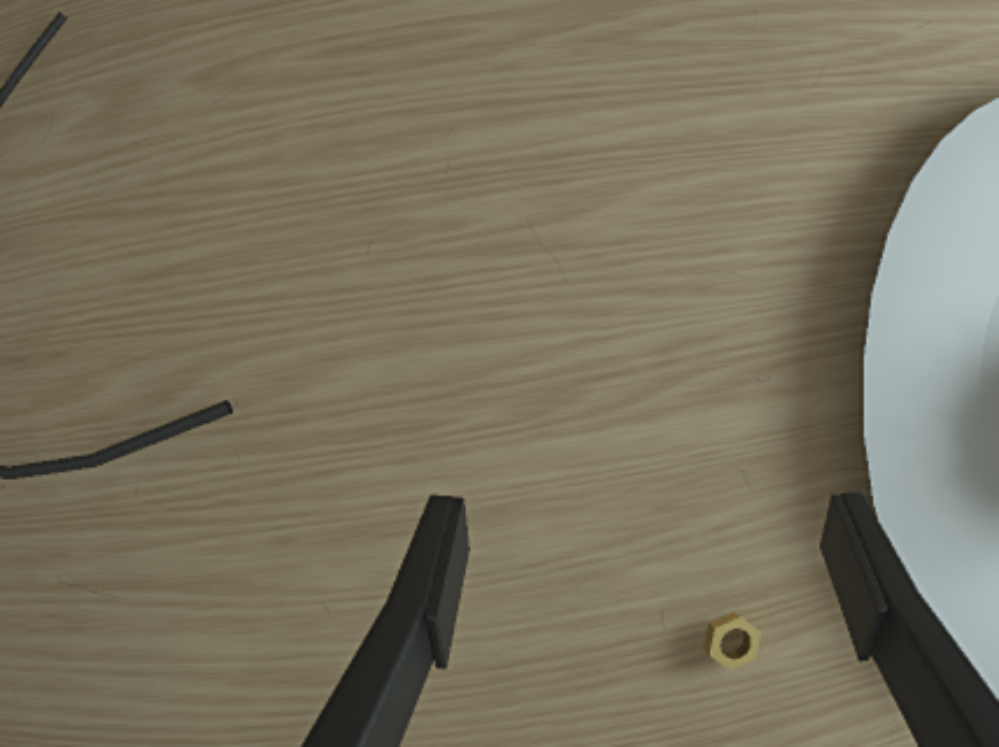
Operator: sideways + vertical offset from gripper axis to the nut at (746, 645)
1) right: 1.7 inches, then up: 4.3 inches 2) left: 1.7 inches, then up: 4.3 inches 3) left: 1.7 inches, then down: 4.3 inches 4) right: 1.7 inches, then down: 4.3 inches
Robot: 4) right: 1.7 inches, then down: 4.3 inches
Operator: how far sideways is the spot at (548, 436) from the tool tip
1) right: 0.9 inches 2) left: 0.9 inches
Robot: 2) left: 0.9 inches
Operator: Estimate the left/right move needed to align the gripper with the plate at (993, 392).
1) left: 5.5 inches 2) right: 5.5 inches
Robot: 2) right: 5.5 inches
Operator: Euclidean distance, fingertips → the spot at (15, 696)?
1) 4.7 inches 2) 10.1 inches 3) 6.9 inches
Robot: 2) 10.1 inches
